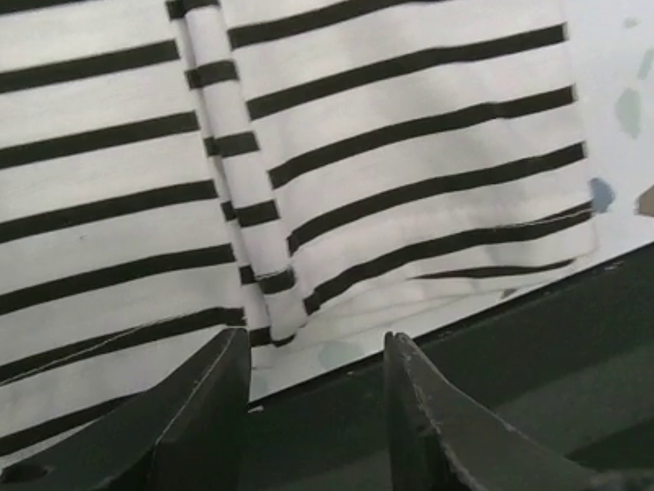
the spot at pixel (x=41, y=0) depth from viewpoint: 16.5cm.
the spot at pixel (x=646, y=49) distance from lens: 20.9cm.
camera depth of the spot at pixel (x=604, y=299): 22.2cm.
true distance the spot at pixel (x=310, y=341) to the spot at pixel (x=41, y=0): 12.2cm.
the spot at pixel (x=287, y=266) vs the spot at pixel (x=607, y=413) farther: The spot at pixel (x=607, y=413).
